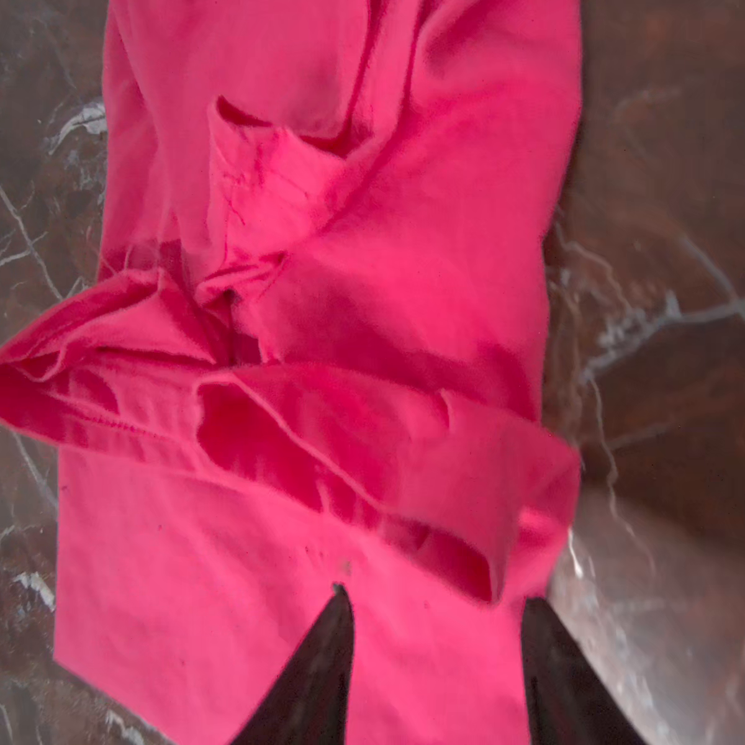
- The cloth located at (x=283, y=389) within 4 cm of the fingers' ends?
- no
